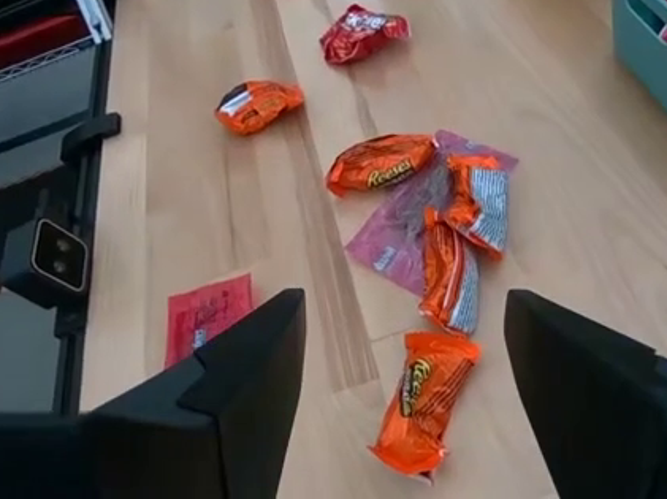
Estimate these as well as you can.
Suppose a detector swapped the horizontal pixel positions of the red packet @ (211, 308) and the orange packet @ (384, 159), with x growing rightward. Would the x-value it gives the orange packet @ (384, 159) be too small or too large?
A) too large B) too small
B)
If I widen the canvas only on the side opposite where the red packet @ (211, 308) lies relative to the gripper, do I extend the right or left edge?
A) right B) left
A)
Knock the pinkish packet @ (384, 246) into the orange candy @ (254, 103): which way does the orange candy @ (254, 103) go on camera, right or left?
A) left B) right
A)
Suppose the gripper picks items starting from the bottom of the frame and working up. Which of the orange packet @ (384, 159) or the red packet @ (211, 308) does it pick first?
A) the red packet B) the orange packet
A)
